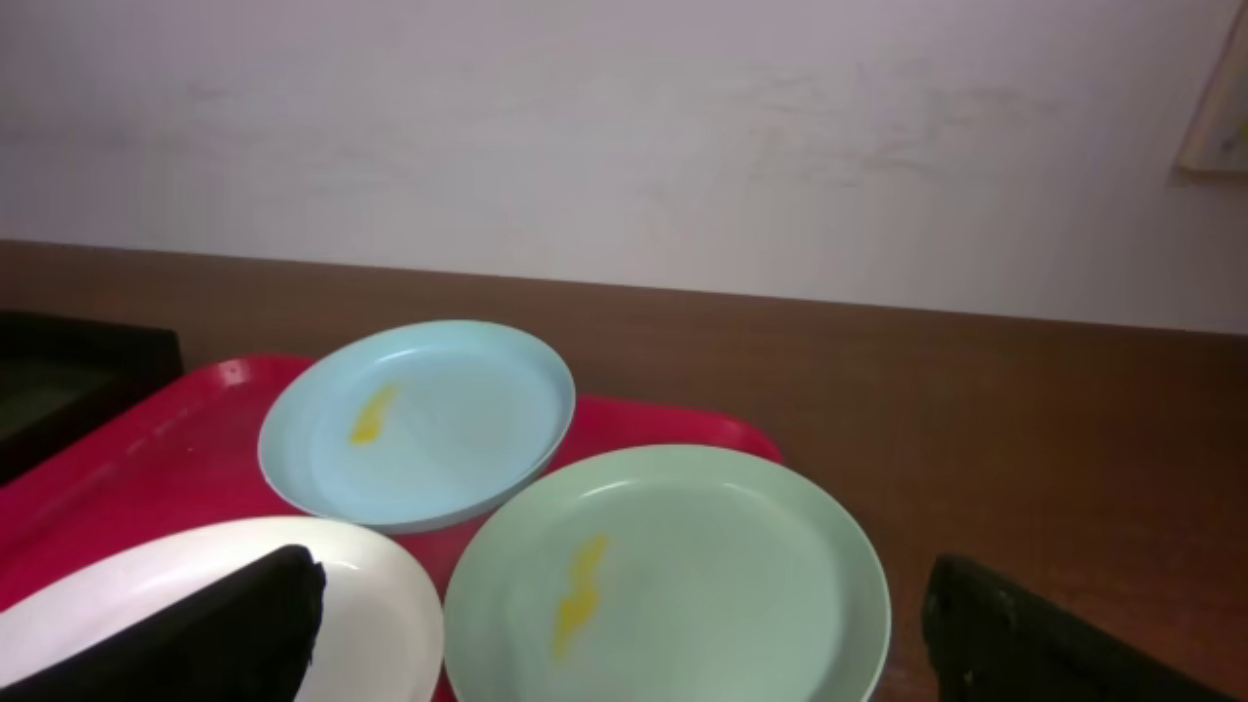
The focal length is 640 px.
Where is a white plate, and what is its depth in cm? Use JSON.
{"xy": [379, 640], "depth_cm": 27.3}
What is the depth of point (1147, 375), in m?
0.495
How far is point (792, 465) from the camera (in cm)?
39.4
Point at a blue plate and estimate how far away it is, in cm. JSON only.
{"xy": [414, 429], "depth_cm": 40.1}
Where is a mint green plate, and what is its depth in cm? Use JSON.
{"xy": [726, 595], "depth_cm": 28.7}
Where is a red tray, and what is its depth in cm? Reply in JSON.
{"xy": [158, 476], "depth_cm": 37.4}
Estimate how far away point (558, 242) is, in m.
0.637
